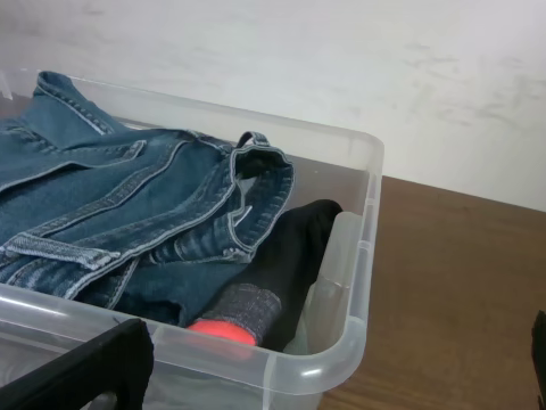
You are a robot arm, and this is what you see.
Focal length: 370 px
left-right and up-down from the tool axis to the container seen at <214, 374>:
Left 3.9 cm; down 3.7 cm.
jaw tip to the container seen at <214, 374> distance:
5.7 cm.
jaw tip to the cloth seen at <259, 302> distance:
12.8 cm.
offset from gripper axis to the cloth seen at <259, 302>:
Left 3.9 cm; down 7.0 cm.
